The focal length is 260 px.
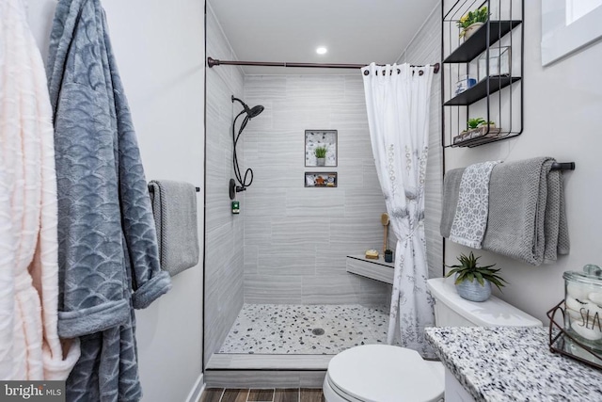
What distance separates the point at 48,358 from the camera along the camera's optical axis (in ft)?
1.68

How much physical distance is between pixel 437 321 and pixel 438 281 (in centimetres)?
19

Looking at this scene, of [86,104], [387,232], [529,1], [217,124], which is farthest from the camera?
[387,232]

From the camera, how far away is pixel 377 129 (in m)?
1.69

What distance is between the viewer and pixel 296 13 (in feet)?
5.79

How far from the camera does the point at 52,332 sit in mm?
513

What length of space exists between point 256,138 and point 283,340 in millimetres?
1858

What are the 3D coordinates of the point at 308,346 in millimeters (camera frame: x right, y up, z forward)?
(59, -1082, 1919)

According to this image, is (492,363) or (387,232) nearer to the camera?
(492,363)

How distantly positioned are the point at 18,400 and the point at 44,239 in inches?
11.6

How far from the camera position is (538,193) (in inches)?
34.6

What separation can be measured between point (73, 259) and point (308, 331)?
1937 millimetres

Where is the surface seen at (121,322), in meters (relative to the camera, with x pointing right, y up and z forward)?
(-0.41, -0.28, 0.60)

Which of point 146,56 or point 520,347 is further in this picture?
point 146,56

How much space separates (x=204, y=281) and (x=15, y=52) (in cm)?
141

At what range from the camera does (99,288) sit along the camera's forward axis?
1.88 ft

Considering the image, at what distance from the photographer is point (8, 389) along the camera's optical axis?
46cm

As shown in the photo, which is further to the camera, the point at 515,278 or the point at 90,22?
the point at 515,278

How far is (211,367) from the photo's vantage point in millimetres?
1657

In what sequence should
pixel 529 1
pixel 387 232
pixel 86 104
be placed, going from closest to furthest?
pixel 86 104 → pixel 529 1 → pixel 387 232

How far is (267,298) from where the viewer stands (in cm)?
267

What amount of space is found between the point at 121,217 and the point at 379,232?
93.1 inches

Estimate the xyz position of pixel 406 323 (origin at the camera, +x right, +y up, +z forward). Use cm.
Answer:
(65, -75, 159)
